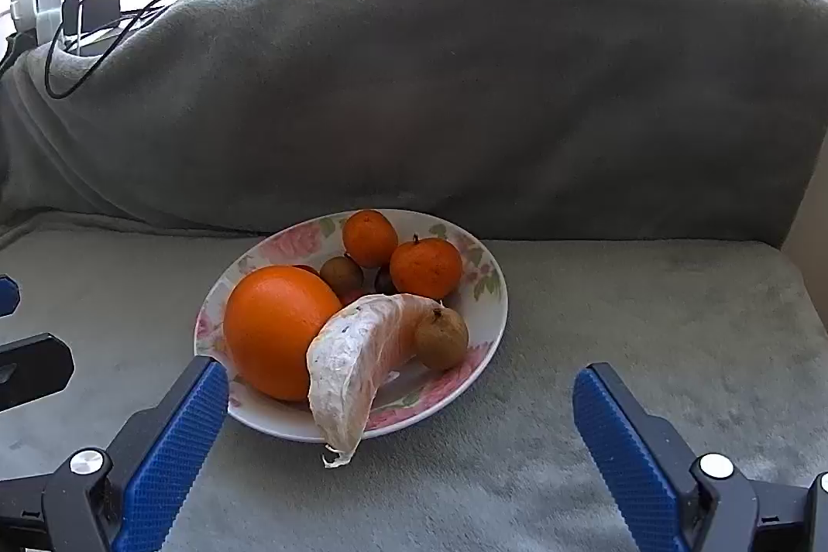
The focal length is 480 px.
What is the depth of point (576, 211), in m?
0.312
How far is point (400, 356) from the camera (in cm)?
23.0
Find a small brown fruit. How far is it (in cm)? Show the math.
Position in the image: (443, 332)
Endpoints: (421, 361), (462, 320)
Size in pixels = sqrt((462 - 421)^2 + (361 - 320)^2) = 58 px
Actual size: about 2.7 cm
Depth = focal length * actual size / size in pixels = 480 * 2.7 / 58 = 22.3 cm
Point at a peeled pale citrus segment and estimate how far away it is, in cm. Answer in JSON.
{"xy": [365, 339], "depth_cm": 19.5}
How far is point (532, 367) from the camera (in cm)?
24.3
